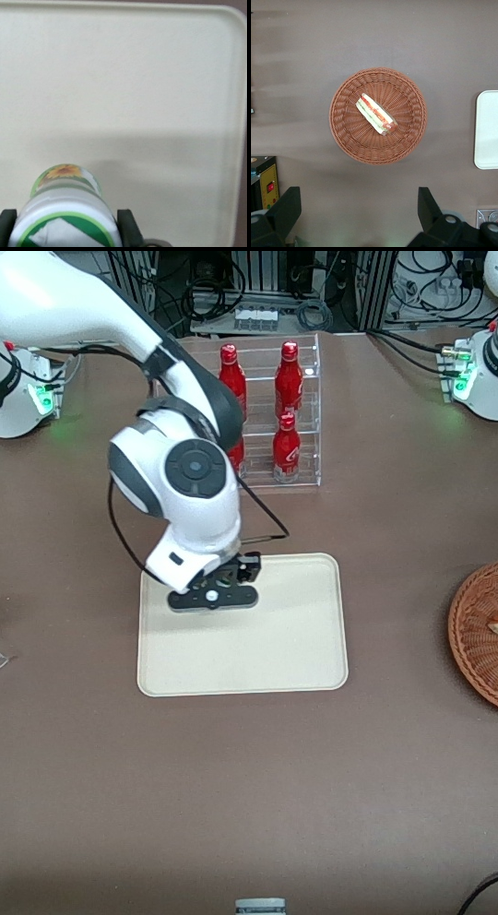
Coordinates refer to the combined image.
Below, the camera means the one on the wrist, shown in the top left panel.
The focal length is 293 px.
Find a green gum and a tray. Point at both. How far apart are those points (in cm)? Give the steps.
Green gum: pixel (64, 244), depth ≈ 12.9 cm
Tray: pixel (54, 82), depth ≈ 29.2 cm
Difference in the image plane ≈ 9.5 cm
Depth difference = 29.2 - 12.9 = 16.3 cm
Distance = √(difference in the image plane² + depth difference²) = √(9.5² + 16.3²) = 18.9 cm
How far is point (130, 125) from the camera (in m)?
0.299
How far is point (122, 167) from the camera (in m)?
0.305
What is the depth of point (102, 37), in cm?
28.7
